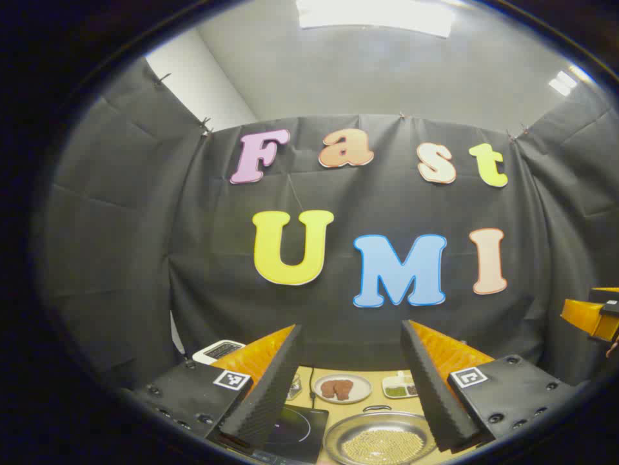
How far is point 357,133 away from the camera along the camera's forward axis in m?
0.92

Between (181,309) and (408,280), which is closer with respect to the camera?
(408,280)

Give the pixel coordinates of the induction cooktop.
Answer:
[296, 431]

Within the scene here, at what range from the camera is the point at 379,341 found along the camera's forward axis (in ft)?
2.28

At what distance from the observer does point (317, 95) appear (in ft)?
6.96

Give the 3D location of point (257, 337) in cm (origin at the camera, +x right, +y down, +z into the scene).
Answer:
(-26.4, 54.0, 82.2)

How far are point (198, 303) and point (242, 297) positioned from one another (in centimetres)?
29.0

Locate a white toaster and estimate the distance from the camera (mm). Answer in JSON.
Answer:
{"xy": [217, 349], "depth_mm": 616}

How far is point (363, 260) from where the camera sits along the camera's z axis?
767 mm

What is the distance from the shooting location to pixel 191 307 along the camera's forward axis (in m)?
0.90

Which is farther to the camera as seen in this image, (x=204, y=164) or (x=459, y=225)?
(x=204, y=164)

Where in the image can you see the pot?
[379,439]

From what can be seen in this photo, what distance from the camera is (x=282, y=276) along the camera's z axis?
838 mm

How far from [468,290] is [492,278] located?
13.8 cm

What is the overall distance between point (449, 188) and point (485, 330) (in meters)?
0.76

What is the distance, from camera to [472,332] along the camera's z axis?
569 millimetres

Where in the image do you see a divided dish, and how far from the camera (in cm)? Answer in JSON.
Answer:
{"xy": [401, 386], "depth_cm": 50.3}

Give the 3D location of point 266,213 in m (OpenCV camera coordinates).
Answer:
(-0.195, -0.096, 0.912)

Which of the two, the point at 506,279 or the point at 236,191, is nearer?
the point at 506,279

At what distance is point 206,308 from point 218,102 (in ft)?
7.92

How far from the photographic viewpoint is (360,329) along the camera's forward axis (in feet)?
2.39

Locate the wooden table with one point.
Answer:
(356,408)
